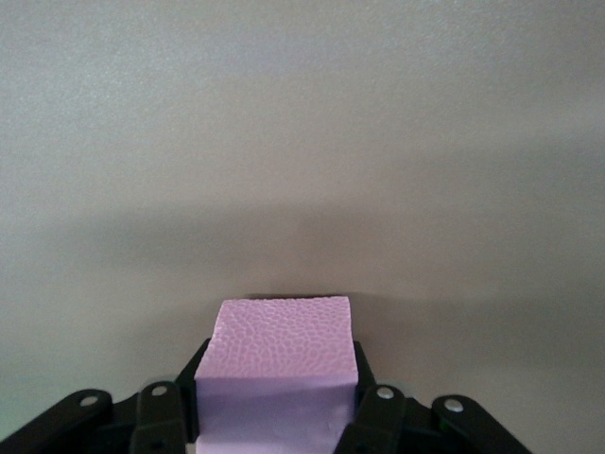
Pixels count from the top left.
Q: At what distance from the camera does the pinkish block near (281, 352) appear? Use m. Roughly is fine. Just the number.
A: 0.13
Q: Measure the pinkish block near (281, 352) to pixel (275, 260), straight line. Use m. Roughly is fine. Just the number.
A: 0.05
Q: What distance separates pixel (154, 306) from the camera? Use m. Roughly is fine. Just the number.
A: 0.19
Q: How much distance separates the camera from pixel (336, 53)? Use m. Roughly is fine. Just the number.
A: 0.14
